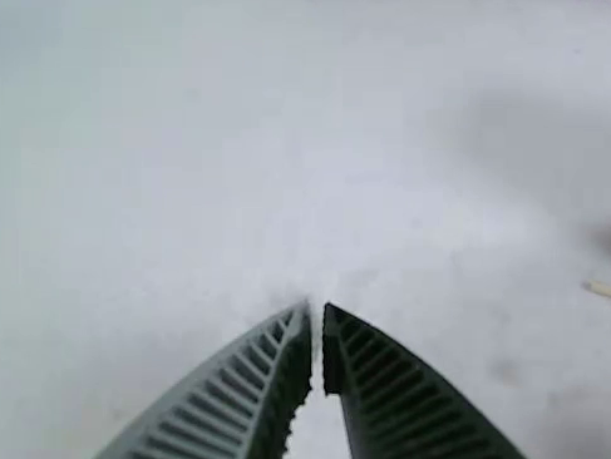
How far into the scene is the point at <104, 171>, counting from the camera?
32.2 centimetres
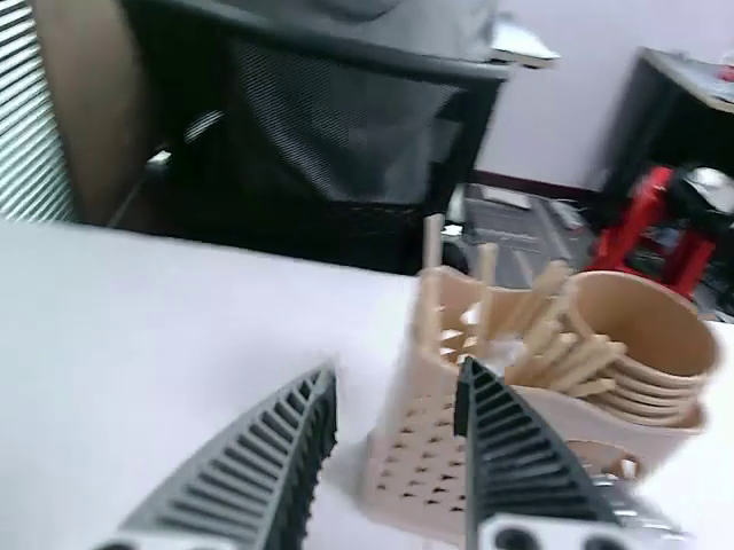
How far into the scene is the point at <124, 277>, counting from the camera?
45.8 centimetres
